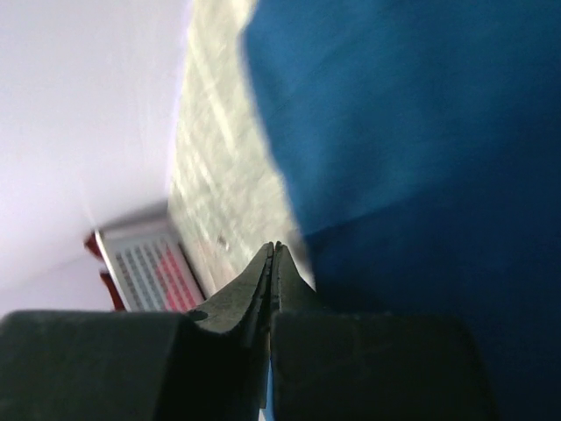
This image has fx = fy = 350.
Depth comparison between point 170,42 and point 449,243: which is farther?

Point 170,42

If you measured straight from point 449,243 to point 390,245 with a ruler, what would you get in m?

0.02 m

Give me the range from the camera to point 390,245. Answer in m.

0.09 m

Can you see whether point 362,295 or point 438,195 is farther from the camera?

Point 362,295

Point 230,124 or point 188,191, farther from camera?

Point 188,191

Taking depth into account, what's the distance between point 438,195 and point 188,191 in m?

0.26 m

